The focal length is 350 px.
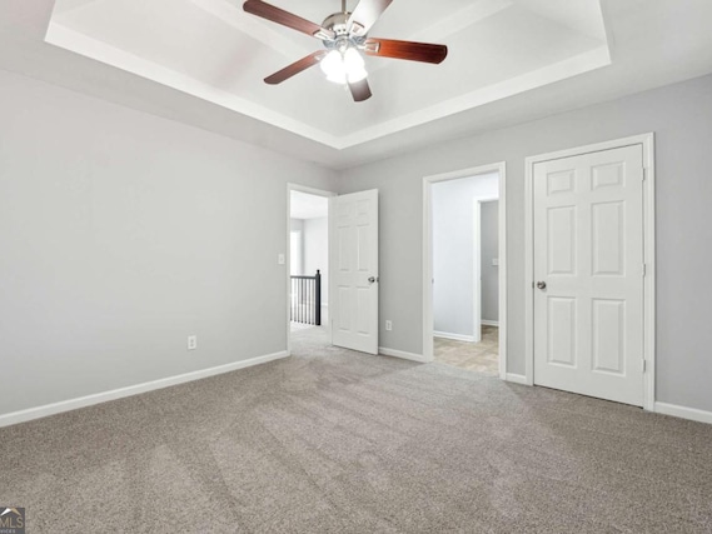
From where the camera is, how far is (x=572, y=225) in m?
3.05

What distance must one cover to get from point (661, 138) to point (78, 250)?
450 cm

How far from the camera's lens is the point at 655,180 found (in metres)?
2.70

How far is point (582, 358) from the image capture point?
3.03m

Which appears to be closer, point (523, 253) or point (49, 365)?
point (49, 365)

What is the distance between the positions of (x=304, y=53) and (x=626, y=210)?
2833 millimetres

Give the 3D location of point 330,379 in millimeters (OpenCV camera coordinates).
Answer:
(-249, 1093, 3404)

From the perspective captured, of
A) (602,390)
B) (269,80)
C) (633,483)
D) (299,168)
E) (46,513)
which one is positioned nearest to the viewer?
(46,513)

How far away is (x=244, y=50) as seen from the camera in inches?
105

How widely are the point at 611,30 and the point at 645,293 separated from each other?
1846 mm

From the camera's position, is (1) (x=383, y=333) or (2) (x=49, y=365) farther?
(1) (x=383, y=333)

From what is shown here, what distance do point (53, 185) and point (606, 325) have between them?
4428mm

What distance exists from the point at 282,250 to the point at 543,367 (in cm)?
296

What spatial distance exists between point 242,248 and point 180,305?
0.87 metres

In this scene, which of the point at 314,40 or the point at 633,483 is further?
the point at 314,40

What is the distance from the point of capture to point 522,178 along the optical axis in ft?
10.9

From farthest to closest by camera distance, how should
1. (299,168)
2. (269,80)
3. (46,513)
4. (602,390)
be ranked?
(299,168)
(602,390)
(269,80)
(46,513)

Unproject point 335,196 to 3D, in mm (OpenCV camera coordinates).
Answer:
(-279, -947, 4751)

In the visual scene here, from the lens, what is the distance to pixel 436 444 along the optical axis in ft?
7.21

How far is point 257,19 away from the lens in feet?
8.23

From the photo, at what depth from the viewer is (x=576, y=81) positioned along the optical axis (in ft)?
8.57

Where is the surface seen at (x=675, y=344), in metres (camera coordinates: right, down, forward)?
(2.33, 0.57, 2.65)

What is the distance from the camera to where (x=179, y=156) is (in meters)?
3.26
